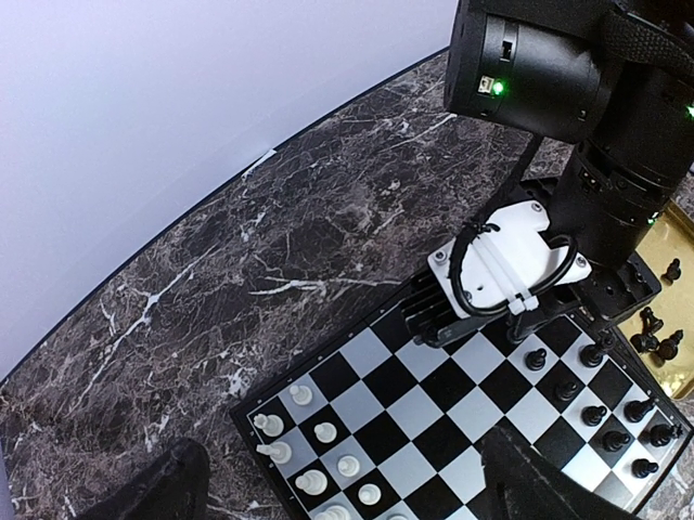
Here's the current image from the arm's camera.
**Question:** What's the fingertip-to-target distance if the target is the board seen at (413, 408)?
**Answer:** 185 mm away.

**Question:** Robot self-check: advance 48 mm in gripper direction; still short of the black pawn seen at (591, 414)? Return a boolean.
**Answer:** true

**Question:** Measure how far the gold tray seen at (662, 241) is from the gripper's fingertips.
**Answer:** roughly 389 mm

**Question:** Looking at the image, how far left or right of the fingertips is the black pawn seen at (591, 414)?
**Answer:** Roughly 183 mm right.

